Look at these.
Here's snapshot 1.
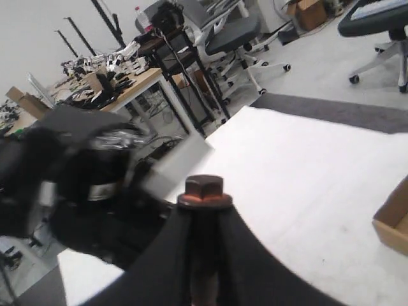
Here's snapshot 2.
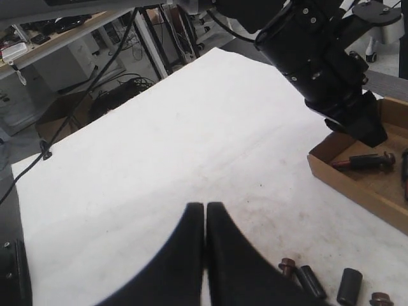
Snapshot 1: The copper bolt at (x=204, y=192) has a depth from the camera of 0.11 meters.
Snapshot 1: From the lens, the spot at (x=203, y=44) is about 2.53 meters away.
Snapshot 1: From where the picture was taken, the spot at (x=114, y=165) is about 0.24 meters away.
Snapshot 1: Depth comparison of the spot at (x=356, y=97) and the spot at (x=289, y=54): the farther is the spot at (x=289, y=54).
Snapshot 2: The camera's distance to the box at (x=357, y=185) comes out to 0.36 meters.
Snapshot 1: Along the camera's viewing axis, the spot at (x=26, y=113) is 2.84 meters out.
